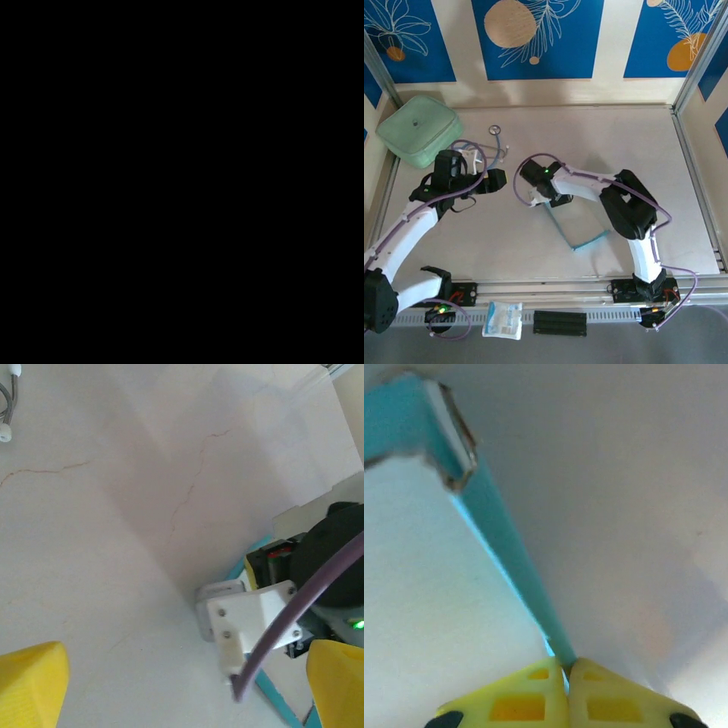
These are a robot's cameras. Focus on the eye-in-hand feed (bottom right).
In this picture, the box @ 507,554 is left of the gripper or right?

left

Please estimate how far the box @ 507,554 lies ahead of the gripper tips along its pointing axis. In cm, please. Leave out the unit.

0.8

